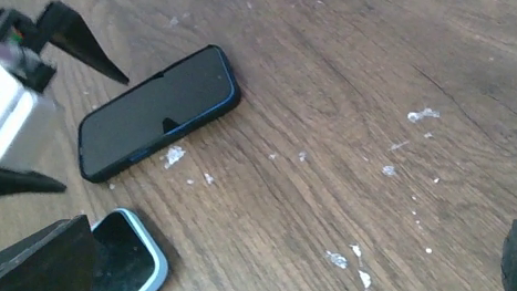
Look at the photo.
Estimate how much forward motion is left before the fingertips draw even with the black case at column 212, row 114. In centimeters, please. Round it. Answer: About 24 centimeters.
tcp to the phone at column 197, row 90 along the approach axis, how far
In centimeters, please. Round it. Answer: About 26 centimeters.
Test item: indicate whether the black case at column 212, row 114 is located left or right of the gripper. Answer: Left.
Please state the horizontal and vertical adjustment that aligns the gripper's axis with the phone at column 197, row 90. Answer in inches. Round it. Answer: 3 inches left and 3 inches down.
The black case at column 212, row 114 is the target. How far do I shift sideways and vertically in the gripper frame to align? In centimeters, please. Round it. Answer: 7 centimeters left and 9 centimeters down.
